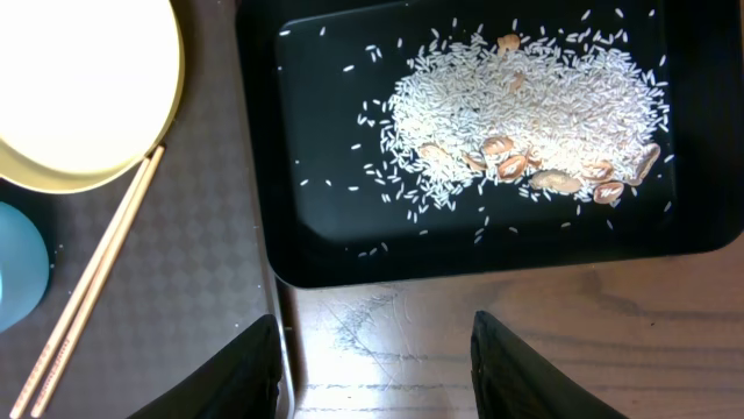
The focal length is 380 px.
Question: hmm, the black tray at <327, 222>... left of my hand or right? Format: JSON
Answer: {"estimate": "left"}

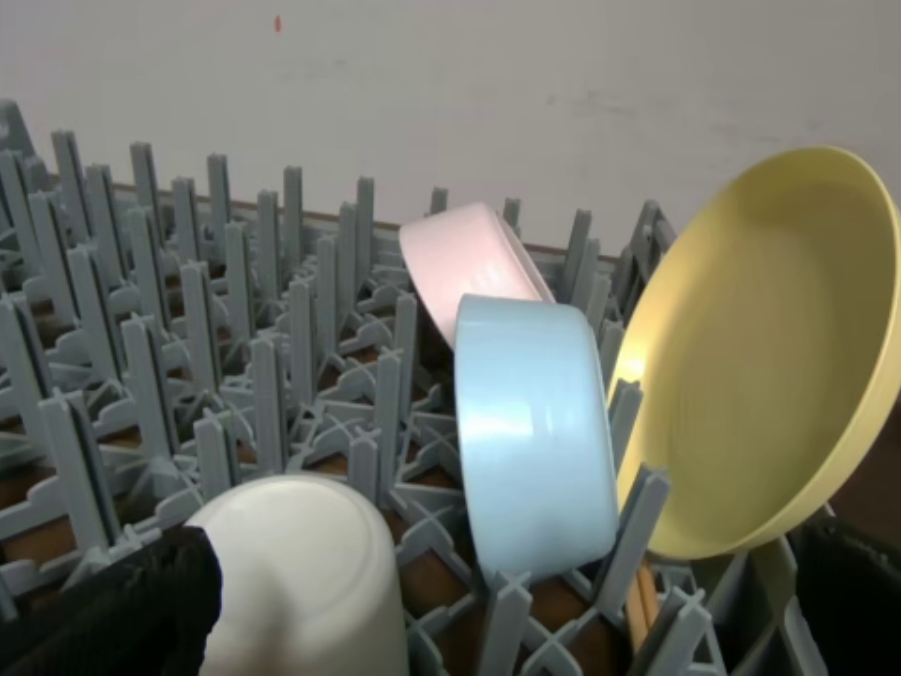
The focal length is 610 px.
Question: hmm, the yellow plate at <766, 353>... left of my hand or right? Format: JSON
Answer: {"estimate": "right"}

